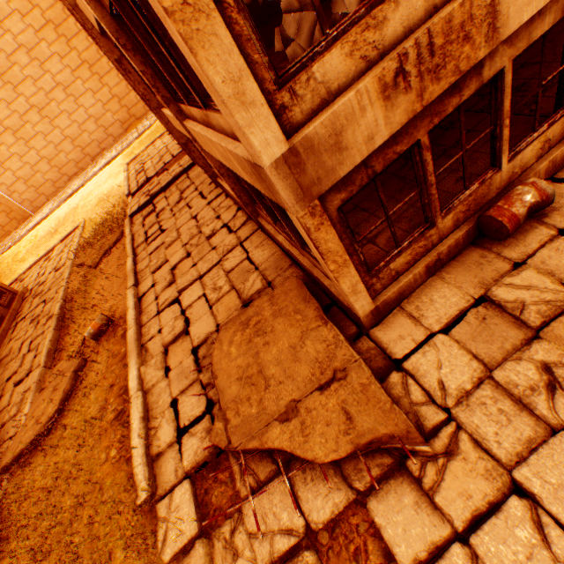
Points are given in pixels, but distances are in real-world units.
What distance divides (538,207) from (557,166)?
4.30 ft

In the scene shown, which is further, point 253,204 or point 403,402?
point 253,204

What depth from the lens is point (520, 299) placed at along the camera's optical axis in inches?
158

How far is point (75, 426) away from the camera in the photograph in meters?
7.37

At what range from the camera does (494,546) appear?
9.53 ft

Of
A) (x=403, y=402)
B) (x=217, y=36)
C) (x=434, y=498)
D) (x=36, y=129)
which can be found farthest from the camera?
(x=36, y=129)

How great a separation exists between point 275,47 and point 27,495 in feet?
40.3

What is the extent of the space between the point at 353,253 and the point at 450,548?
3558mm

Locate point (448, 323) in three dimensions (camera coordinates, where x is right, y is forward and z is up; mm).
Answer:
(2605, 4422, -656)

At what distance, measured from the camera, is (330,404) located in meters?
4.12

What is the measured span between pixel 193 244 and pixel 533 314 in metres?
9.62

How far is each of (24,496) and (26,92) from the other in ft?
144

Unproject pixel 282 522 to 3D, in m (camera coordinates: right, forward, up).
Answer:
(0.01, 4.06, -3.46)

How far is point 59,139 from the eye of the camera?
1401 inches

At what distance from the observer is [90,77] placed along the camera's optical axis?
33938 mm

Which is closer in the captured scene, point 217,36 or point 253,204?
point 217,36

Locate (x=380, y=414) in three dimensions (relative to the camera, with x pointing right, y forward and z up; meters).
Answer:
(1.31, 3.75, -1.76)

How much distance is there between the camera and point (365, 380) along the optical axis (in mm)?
4113

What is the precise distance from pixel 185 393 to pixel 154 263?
20.8 feet

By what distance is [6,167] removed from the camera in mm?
34875

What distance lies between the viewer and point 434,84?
3.09 metres

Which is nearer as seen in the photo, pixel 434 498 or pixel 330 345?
pixel 434 498

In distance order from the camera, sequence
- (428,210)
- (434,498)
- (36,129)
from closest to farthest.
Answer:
(434,498)
(428,210)
(36,129)
